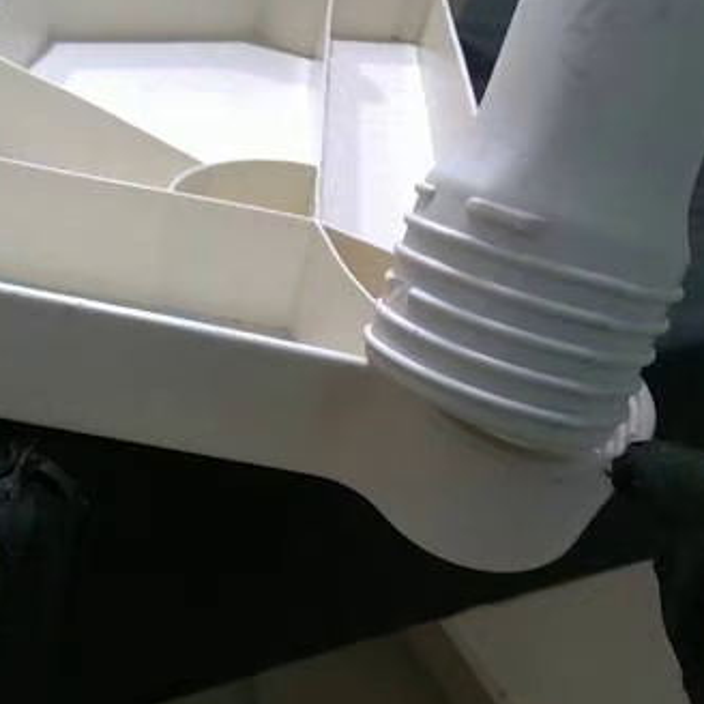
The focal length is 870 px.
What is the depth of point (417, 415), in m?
0.148
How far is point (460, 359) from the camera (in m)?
0.135
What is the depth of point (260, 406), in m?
0.158
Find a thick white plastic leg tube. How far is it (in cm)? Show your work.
Location: (541, 252)
Edges: (485, 95), (694, 175)
Span in pixels = sqrt((694 - 485)^2 + (175 - 95)^2) = 224 px
Real span ≈ 3.5 cm
Depth = focal length * real span / span in pixels = 870 * 3.5 / 224 = 13.6 cm
